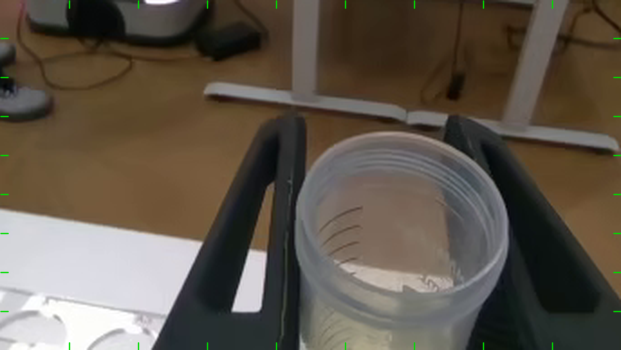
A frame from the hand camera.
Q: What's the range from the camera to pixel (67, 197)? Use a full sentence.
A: From where the picture was taken, pixel (67, 197) is about 4.6 ft away.
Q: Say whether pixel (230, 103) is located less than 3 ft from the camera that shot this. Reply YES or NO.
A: NO.
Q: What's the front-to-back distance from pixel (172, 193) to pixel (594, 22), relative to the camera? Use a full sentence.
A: Relative to the camera, pixel (594, 22) is deeper than pixel (172, 193) by 2.7 ft.
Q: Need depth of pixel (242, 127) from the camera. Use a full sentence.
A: Pixel (242, 127) lies at roughly 5.3 ft from the camera.
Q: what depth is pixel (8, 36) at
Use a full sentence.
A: Pixel (8, 36) lies at roughly 6.5 ft from the camera.
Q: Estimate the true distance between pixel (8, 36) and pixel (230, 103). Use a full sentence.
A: A string stretched from pixel (8, 36) to pixel (230, 103) would measure 2.8 ft.
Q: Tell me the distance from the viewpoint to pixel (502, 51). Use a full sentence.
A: The distance from the camera to pixel (502, 51) is 6.7 ft.
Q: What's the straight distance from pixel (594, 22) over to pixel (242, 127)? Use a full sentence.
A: The estimated distance from pixel (242, 127) to pixel (594, 22) is 5.0 ft.
